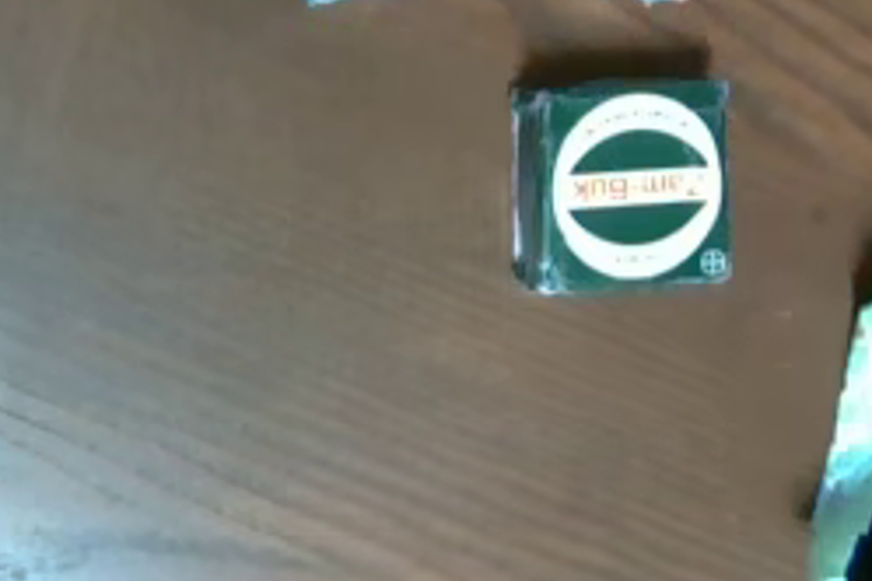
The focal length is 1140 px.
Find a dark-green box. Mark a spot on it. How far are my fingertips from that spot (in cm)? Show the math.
Where the fingertips would meet: pixel (285, 562), depth: about 9.5 cm
Dark-green box: pixel (618, 141), depth: about 34.0 cm
Ahead = object depth - fingertip depth = 34.0 - 9.5 = 24.5 cm
Right of the fingertips: about 9.7 cm
Down from the fingertips: about -3.9 cm
Straight-line distance = sqrt(ahead^2 + right^2 + down^2) = sqrt(24.5^2 + 9.7^2 + (-3.9)^2) = 26.6 cm
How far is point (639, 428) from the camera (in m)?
0.38
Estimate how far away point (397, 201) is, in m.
0.36
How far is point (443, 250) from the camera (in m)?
0.36
